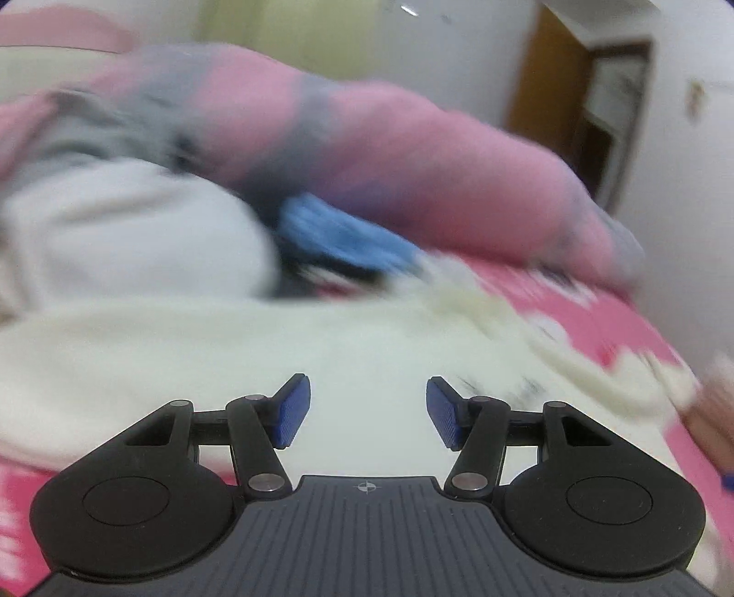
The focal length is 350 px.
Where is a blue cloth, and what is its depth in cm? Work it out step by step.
Location: (314, 227)
Edge pixels: (280, 212), (405, 270)
Span in the image = √((405 - 280)² + (270 - 212)²) = 138 px
True span ≈ 17.7 cm
Depth = focal length · true span / span in the image = 350 · 17.7 / 138 = 44.9 cm
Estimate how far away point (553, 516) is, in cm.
4.7
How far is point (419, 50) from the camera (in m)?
1.866
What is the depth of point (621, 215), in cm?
157.7
